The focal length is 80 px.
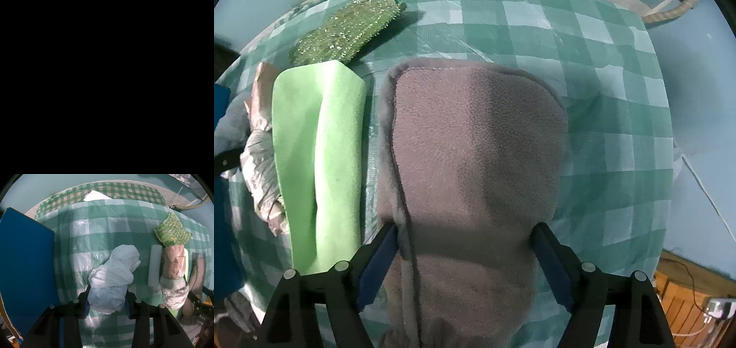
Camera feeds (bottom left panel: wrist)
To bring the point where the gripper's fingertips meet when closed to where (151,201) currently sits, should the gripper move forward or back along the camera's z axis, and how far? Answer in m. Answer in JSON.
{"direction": "forward", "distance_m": 0.310}

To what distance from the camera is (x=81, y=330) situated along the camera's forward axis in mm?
130

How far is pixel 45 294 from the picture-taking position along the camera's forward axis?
92mm

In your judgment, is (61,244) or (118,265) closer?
(118,265)

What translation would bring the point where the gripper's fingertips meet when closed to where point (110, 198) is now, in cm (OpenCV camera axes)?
(2.6, -48.6, 30.5)

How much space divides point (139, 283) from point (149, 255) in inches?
1.97

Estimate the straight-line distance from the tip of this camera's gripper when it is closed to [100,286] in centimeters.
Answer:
4.6

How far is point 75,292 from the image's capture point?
0.128 m

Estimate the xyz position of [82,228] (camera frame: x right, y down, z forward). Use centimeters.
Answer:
(-4.2, -6.0, 12.6)

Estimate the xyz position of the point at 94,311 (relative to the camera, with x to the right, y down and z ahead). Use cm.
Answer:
(-2.2, 8.6, 12.9)

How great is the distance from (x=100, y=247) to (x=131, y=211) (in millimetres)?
91

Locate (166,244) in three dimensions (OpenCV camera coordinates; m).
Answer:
(0.110, -0.036, 0.117)

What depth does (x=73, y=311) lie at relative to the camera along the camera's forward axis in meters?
0.061

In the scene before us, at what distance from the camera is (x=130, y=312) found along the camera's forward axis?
0.212 ft

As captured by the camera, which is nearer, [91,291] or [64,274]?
[91,291]

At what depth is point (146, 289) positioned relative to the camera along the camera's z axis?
0.422ft

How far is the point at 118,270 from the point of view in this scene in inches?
3.45

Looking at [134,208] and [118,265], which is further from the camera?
[134,208]

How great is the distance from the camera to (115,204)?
125mm

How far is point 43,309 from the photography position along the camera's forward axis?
7.7 centimetres

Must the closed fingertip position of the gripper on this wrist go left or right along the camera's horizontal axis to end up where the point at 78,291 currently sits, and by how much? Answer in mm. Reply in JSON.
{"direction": "left", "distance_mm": 48}

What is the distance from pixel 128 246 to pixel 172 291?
0.097 m

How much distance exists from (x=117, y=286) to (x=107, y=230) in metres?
0.089

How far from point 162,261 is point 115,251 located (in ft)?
0.283

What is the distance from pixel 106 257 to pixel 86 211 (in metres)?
0.094
